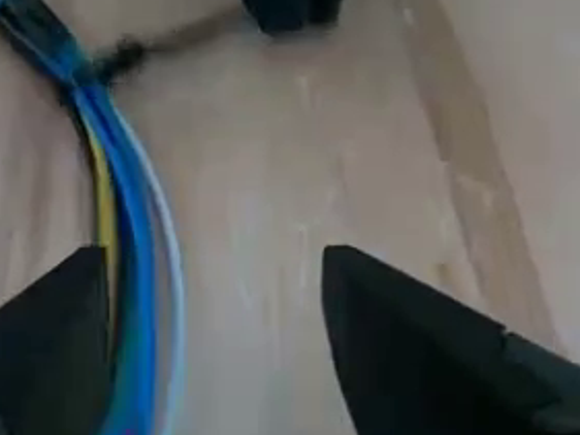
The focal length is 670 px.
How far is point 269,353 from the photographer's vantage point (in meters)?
0.139

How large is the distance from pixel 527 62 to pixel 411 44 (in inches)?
1.21

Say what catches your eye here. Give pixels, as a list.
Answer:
- thin black zip tie (180,36)
- bundled multicoloured cables (116,248)

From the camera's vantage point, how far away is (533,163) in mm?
177

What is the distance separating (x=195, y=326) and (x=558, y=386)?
0.266 feet

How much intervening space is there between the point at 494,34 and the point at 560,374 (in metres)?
0.144

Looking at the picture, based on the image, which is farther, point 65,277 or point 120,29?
point 120,29

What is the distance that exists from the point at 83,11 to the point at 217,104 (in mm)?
48

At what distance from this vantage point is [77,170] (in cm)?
15.1

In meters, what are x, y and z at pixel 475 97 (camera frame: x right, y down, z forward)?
(0.047, -0.031, 0.184)

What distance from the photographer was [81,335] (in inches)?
3.09

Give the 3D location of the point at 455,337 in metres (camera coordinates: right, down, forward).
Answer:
(0.018, 0.013, 0.080)

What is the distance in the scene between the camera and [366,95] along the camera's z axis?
0.179 metres

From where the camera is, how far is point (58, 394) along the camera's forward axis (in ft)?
0.227

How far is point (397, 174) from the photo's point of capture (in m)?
0.168

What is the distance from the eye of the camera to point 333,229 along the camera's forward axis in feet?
0.513

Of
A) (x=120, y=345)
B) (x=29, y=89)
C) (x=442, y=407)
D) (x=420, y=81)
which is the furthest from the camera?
(x=420, y=81)

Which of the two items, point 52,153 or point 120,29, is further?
point 120,29
